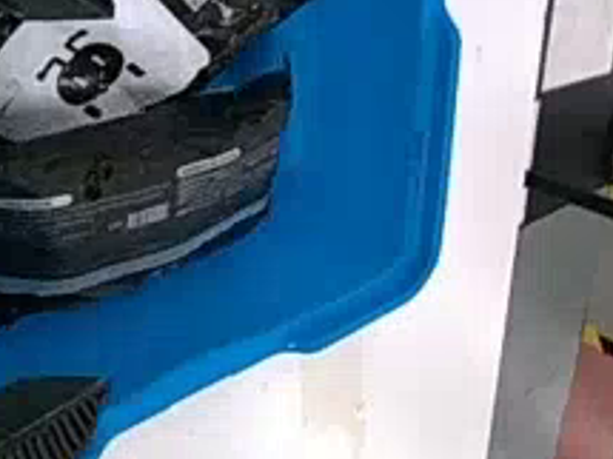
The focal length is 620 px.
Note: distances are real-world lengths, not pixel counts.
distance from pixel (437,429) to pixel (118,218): 368 millimetres
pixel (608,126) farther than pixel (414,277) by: 1841 millimetres
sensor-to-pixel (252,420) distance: 355 millimetres
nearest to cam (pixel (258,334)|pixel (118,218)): pixel (118,218)
